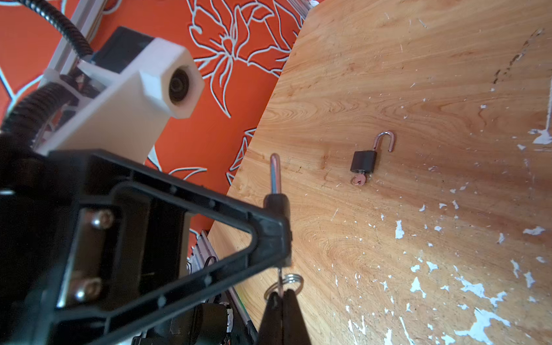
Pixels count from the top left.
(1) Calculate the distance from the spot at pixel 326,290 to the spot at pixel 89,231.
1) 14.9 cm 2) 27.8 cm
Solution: 2)
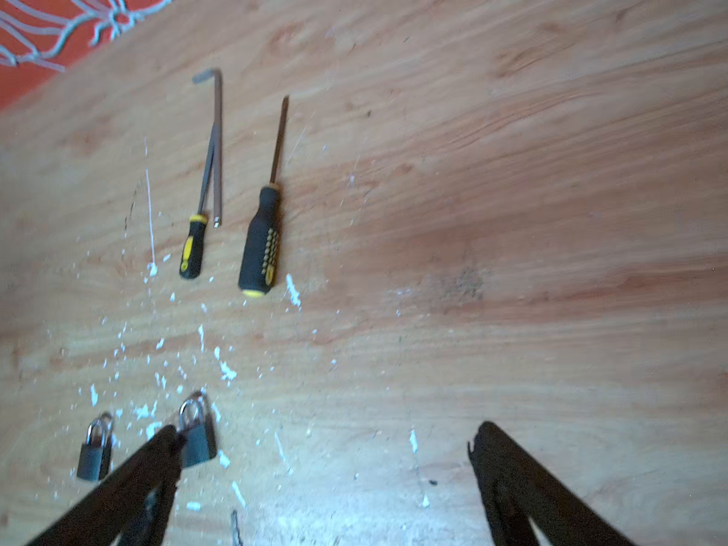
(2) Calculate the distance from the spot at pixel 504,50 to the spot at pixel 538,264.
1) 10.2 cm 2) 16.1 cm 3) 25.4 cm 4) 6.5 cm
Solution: 2)
